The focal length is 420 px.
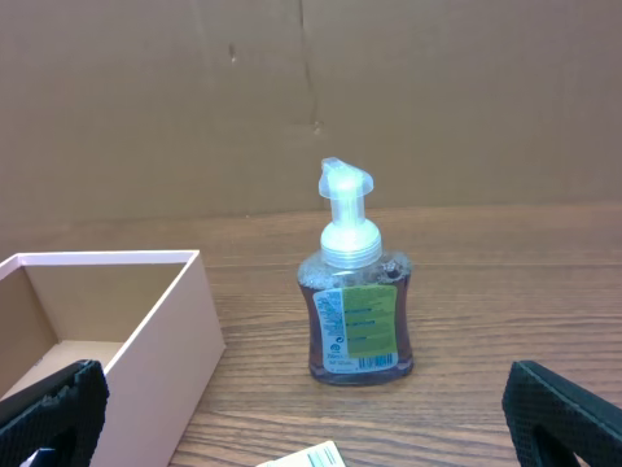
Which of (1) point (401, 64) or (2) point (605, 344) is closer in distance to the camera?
(2) point (605, 344)

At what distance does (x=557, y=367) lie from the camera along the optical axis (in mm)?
324

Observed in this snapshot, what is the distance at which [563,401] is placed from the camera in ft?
0.248

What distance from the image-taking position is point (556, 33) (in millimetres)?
491

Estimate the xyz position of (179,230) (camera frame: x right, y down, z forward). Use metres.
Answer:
(-0.201, -0.005, 0.636)

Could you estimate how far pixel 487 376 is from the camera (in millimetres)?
324

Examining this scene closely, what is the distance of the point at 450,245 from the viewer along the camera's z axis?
1.662 ft

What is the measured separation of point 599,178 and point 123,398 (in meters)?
0.608

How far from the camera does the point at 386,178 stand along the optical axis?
60.3 cm

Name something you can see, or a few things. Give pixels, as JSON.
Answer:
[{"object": "clear purple pump bottle", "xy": [358, 311]}]

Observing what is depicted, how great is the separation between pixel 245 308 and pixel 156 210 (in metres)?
0.329

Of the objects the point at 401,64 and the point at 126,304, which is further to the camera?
the point at 401,64

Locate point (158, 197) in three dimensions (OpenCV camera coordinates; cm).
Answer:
(-24.6, -5.8, 67.2)

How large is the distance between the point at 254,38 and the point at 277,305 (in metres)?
0.345

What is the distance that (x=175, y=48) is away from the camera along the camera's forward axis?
0.559m

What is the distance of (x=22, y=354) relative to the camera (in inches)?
14.84

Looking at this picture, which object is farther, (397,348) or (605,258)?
(605,258)

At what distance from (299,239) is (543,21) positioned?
15.27 inches
